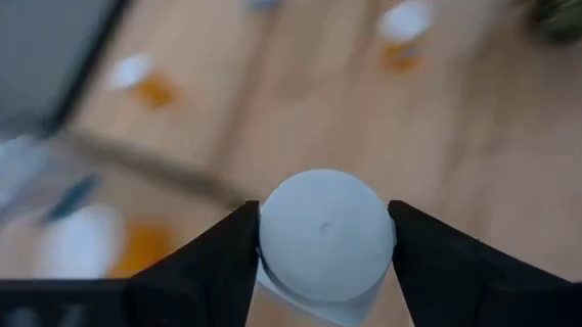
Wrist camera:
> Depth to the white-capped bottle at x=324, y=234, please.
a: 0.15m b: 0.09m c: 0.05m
b
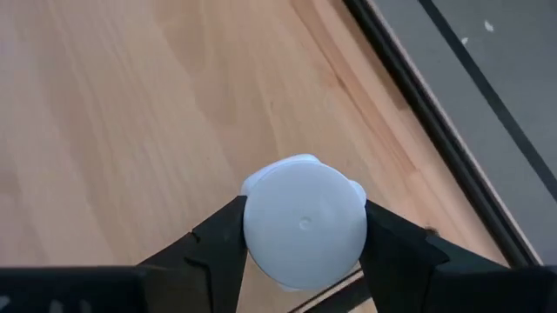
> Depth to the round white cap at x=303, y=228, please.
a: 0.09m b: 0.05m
a
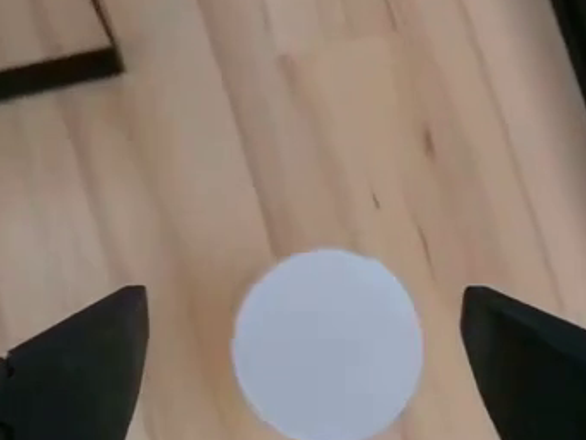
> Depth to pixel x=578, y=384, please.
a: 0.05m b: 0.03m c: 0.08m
c
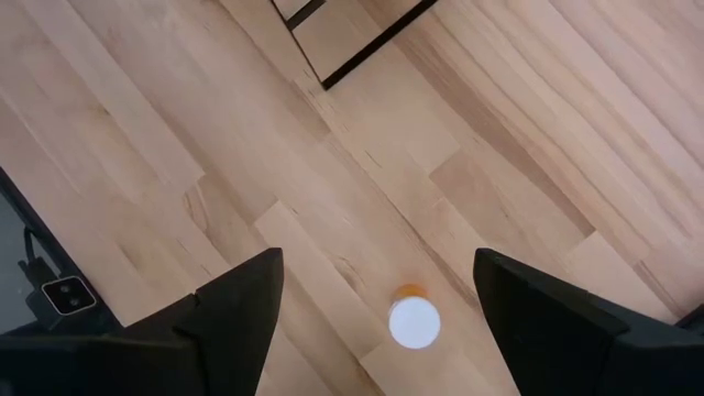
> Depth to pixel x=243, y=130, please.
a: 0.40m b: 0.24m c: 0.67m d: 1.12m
a
